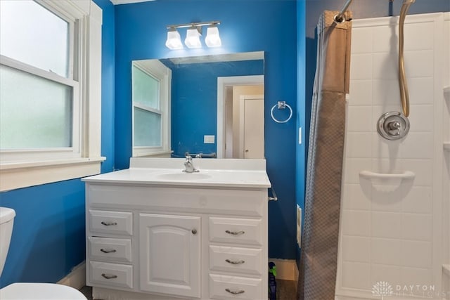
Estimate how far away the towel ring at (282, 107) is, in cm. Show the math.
Endpoints: (270, 112), (293, 112)
Actual span ≈ 18.0 cm
Apparent span = 293 - 270 = 23 px
Focal length ≈ 230 px
Distance from the camera = focal length × actual span / apparent span = 230 × 18.0 / 23 = 180.0 cm
